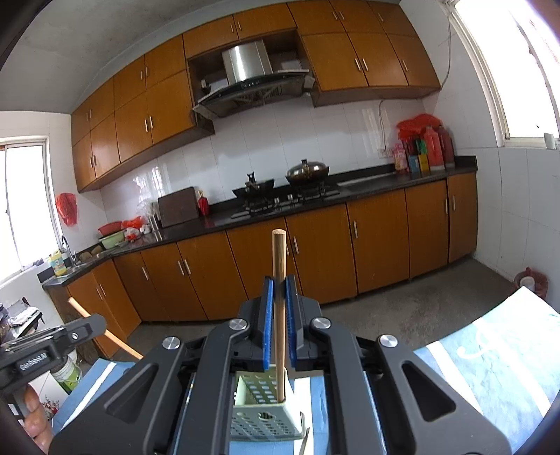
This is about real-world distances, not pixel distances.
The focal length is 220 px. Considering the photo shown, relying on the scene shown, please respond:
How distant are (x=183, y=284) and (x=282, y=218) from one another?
87.5 centimetres

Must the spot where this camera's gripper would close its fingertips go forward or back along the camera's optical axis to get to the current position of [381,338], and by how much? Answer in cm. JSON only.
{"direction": "back", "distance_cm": 6.3}

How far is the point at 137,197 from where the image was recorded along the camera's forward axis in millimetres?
1891

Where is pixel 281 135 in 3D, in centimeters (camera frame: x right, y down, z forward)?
(1.4, -76.0, 168.3)

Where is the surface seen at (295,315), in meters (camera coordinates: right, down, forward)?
(0.006, 0.037, 0.086)

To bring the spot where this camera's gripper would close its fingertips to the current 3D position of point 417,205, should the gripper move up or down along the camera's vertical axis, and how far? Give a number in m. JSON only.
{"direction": "up", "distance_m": 0.181}

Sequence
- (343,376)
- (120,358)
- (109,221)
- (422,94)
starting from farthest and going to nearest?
(109,221) > (422,94) > (120,358) > (343,376)

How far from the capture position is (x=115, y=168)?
146.6 centimetres

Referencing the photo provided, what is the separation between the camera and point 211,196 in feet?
6.026

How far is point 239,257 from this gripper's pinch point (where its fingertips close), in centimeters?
126.1

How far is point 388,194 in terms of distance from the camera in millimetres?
1205

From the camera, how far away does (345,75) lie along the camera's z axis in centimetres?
120.2

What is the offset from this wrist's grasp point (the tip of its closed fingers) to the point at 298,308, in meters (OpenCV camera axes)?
(0.007, -0.001, -0.040)

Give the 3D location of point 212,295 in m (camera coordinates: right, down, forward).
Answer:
(-0.484, 0.485, 1.443)

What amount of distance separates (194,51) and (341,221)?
5.589 ft

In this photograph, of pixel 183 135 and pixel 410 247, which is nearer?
pixel 410 247

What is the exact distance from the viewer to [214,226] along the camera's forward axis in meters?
1.322

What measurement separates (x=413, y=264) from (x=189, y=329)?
1.778 metres

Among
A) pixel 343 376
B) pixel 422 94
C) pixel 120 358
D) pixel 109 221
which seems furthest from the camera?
pixel 109 221

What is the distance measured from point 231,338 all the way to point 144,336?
77.71 inches

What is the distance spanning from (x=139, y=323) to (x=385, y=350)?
217.3cm

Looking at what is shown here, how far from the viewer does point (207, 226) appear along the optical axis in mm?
1375

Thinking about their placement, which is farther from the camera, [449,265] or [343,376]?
[449,265]

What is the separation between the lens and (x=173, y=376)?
5.1 centimetres

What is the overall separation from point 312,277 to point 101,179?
2135 mm

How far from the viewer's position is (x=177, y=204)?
1.806 m

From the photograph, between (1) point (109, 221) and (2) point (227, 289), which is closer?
(2) point (227, 289)
